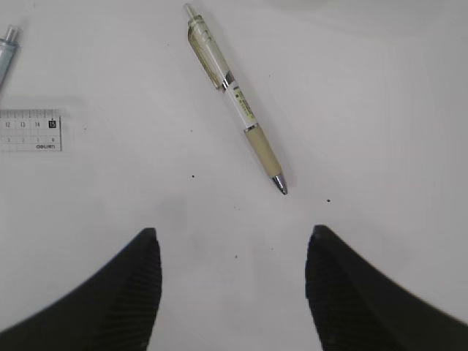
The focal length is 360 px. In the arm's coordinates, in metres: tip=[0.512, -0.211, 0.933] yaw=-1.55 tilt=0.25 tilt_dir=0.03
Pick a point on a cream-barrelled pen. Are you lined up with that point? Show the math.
Cream-barrelled pen: pixel (203, 44)
Where the gripper would land: (229, 162)
Gap right in the picture ≈ -0.016 m
Gap up in the picture ≈ 0.082 m
Picture right, in the arm's axes = (cos(yaw), sin(yaw)) = (cos(-1.55), sin(-1.55)) = (0.021, -1.000)
Picture up, in the arm's axes = (-sin(yaw), cos(yaw)) = (1.000, 0.021)
Move = gap right · picture right + gap up · picture up = -0.016 · (0.021, -1.000) + 0.082 · (1.000, 0.021) = (0.082, 0.018) m
Goal = tip + move = (0.512, -0.211) + (0.082, 0.018) = (0.594, -0.193) m
Length of the move = √(0.082² + 0.018²) = 0.084 m
Lined up (within 0.02 m)? 0.084 ≥ 0.02, so no
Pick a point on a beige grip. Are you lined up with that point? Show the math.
Beige grip: pixel (256, 135)
Where the gripper would land: (229, 162)
Gap right in the picture ≈ 0.019 m
Gap up in the picture ≈ 0.022 m
Picture right, in the arm's axes = (cos(yaw), sin(yaw)) = (cos(-1.55), sin(-1.55)) = (0.021, -1.000)
Picture up, in the arm's axes = (-sin(yaw), cos(yaw)) = (1.000, 0.021)
Move = gap right · picture right + gap up · picture up = 0.019 · (0.021, -1.000) + 0.022 · (1.000, 0.021) = (0.022, -0.019) m
Goal = tip + move = (0.512, -0.211) + (0.022, -0.019) = (0.534, -0.230) m
Length of the move = √(0.022² + (-0.019)²) = 0.029 m
Lined up (within 0.02 m)? 0.029 ≥ 0.02, so no
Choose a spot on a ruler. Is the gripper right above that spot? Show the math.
Ruler: pixel (26, 129)
Where the gripper would land: (229, 162)
Gap right in the picture ≈ -0.143 m
Gap up in the picture ≈ 0.024 m
Picture right, in the arm's axes = (cos(yaw), sin(yaw)) = (cos(-1.55), sin(-1.55)) = (0.021, -1.000)
Picture up, in the arm's axes = (-sin(yaw), cos(yaw)) = (1.000, 0.021)
Move = gap right · picture right + gap up · picture up = -0.143 · (0.021, -1.000) + 0.024 · (1.000, 0.021) = (0.021, 0.144) m
Goal = tip + move = (0.512, -0.211) + (0.021, 0.144) = (0.533, -0.067) m
Length of the move = √(0.021² + 0.144²) = 0.146 m
Lined up (within 0.02 m)? 0.146 ≥ 0.02, so no
